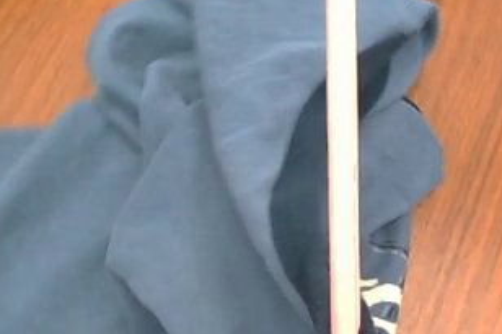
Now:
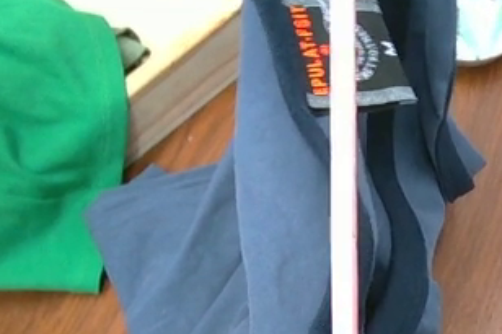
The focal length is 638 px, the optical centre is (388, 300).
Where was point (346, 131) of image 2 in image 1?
moved
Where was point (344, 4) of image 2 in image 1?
moved
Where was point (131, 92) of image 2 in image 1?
out of view
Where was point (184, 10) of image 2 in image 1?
out of view
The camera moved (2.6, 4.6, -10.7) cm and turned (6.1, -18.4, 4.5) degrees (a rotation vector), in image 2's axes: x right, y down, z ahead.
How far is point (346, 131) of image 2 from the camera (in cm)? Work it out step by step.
Same point in image 1: it moved, so can't triangulate
Estimated depth ~ 10.6 cm
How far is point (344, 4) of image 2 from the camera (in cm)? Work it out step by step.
Same point in image 1: it moved, so can't triangulate
Estimated depth ~ 10.8 cm
